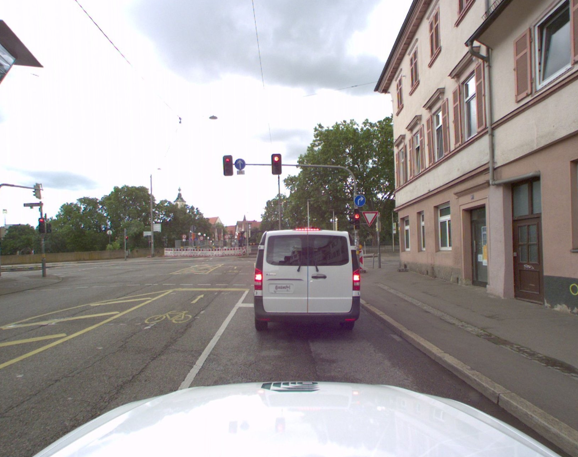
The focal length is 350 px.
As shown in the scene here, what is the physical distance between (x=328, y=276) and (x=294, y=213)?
42960 millimetres

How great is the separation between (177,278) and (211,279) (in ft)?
5.35

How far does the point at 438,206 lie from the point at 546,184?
647cm

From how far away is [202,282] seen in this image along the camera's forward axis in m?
14.4

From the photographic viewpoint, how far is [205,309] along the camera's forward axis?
8.54 meters

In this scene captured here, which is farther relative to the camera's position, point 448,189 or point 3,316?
point 448,189

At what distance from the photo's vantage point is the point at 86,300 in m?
10.0

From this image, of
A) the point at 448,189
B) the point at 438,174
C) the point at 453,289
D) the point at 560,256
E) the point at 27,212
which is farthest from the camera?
the point at 27,212

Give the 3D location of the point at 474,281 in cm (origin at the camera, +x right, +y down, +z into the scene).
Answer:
(612, 175, 1143)

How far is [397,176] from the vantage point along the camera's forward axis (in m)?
19.5

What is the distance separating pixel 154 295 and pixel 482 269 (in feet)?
35.4

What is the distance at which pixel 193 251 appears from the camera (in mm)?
46327

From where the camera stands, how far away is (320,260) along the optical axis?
5.75 meters

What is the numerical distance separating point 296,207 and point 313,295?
43.1 m

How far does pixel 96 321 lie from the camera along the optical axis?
285 inches

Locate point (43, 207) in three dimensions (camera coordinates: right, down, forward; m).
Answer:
(-13.16, -1.05, 18.44)

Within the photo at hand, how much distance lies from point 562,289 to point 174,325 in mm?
8193

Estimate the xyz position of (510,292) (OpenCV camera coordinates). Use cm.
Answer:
(590, 169, 921)

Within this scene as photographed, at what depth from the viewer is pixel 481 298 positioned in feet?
30.2

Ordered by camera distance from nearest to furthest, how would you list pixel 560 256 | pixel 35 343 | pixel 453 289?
pixel 35 343, pixel 560 256, pixel 453 289

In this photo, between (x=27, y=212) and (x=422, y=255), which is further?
(x=27, y=212)

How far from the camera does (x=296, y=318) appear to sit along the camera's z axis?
5589 mm

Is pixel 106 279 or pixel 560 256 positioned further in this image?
pixel 106 279
